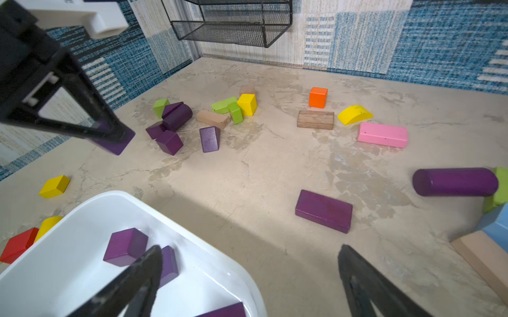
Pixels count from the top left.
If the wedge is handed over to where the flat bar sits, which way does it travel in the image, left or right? Right.
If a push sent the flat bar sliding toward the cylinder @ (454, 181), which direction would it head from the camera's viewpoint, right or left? Right.
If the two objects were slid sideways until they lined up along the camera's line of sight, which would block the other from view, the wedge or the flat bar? The flat bar.
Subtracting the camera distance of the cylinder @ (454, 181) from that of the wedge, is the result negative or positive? Positive.
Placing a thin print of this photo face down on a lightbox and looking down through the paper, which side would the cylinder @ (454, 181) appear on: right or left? Left.
